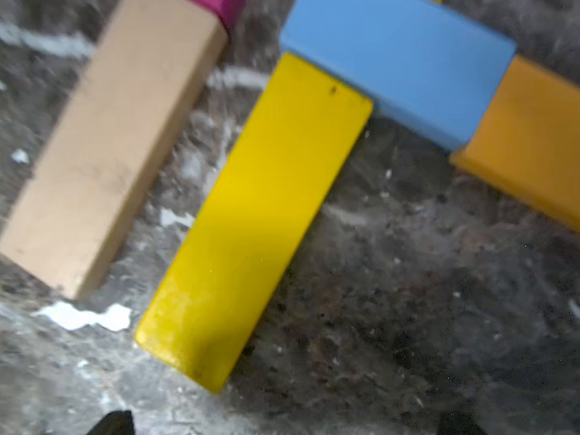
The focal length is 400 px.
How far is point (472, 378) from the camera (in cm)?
12.4
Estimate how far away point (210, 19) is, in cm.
11.7
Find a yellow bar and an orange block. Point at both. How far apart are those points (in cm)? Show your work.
Yellow bar: at (309, 117), depth ≈ 11.4 cm
Orange block: at (563, 151), depth ≈ 10.8 cm
Offset across the image ≈ 6.9 cm
Depth offset = 11.4 − 10.8 = 0.6 cm
Straight-line distance = √(offset across the image² + depth offset²) = √(6.9² + 0.6²) = 6.9 cm
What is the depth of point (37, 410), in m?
0.134
